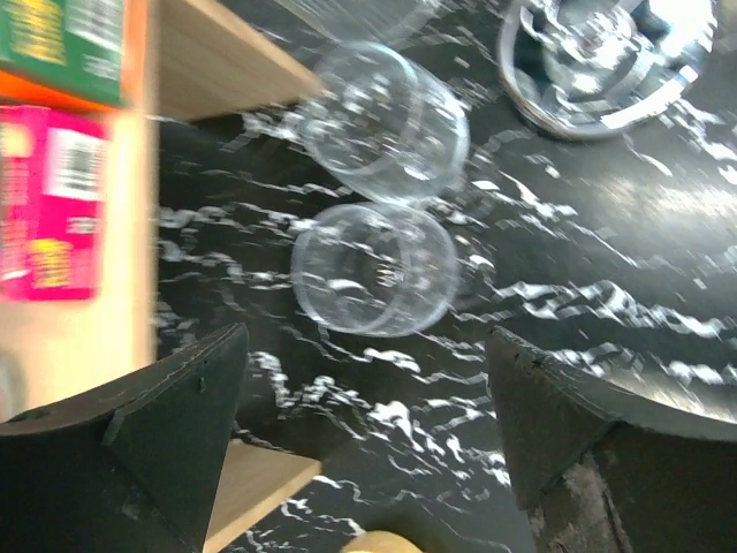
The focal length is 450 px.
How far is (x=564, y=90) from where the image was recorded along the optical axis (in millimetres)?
353

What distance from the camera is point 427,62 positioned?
1.327ft

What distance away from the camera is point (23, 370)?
12.11 inches

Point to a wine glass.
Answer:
(374, 271)

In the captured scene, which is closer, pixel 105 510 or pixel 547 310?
pixel 105 510

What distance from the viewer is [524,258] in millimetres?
371

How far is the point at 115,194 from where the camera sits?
264 mm

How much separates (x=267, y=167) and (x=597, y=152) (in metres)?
0.318

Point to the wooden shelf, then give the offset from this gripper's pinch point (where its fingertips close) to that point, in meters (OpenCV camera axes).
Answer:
(230, 58), offset (-0.115, -0.206, 0.225)

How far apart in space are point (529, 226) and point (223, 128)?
1.153 ft

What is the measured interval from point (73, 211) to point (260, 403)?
299 millimetres

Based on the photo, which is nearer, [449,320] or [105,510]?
[105,510]

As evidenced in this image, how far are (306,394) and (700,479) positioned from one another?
434 millimetres

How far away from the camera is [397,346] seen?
0.420m

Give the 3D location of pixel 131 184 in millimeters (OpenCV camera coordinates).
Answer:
(-141, -57, 264)

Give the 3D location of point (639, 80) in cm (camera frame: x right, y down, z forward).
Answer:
(19.8, -14.7, 32.6)

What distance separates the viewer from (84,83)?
0.234 metres

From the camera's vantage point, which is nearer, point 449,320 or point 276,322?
point 449,320

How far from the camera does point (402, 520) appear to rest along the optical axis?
420 mm
